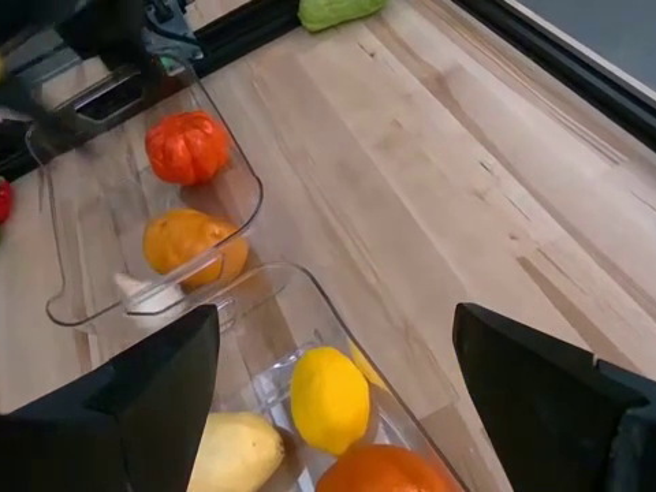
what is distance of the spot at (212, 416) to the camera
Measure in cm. 28.5 cm
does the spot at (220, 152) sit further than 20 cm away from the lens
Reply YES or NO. YES
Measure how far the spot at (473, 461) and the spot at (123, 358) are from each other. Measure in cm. 27.2 cm
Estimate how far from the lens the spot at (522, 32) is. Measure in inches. 17.4 in
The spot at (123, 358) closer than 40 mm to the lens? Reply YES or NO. NO
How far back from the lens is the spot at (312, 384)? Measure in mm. 283 mm
